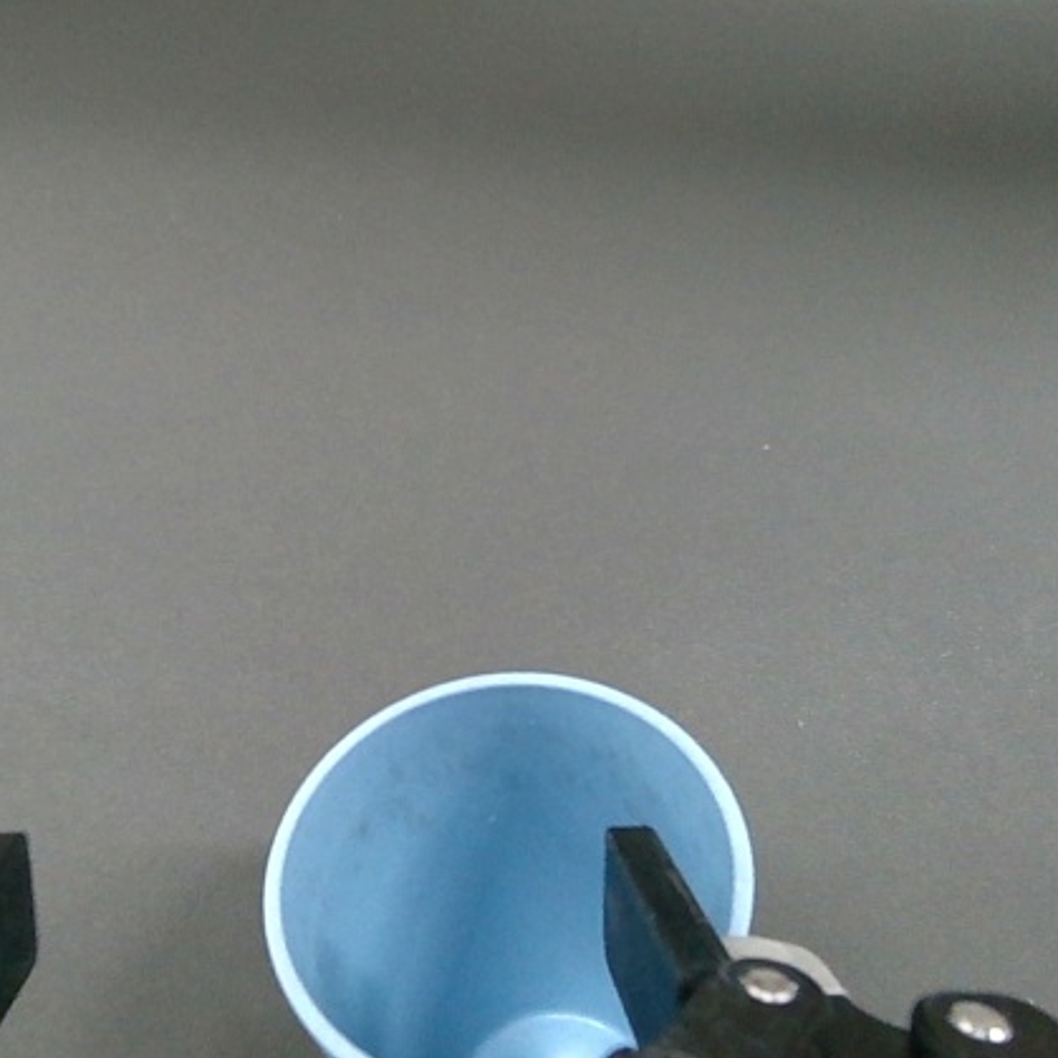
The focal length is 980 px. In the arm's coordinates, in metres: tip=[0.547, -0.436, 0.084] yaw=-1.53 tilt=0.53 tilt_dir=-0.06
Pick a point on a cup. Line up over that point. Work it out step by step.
Cup: pixel (435, 872)
Going straight down, the gripper lands at: (323, 900)
Offset right in the picture: about 0.022 m
Offset up in the picture: about 0.007 m
Picture right, in the arm's axes = (cos(yaw), sin(yaw)) = (cos(-1.53), sin(-1.53)) = (0.041, -0.999)
Picture up, in the arm's axes = (-sin(yaw), cos(yaw)) = (0.999, 0.041)
Move = offset right * picture right + offset up * picture up = 0.022 * (0.041, -0.999) + 0.007 * (0.999, 0.041) = (0.008, -0.022) m
Goal = tip + move = (0.547, -0.436) + (0.008, -0.022) = (0.555, -0.458) m
Distance to move = sqrt(0.008^2 + (-0.022)^2) = 0.023 m
Lined up before the move (within 0.02 m)? 0.023 >= 0.02, so no
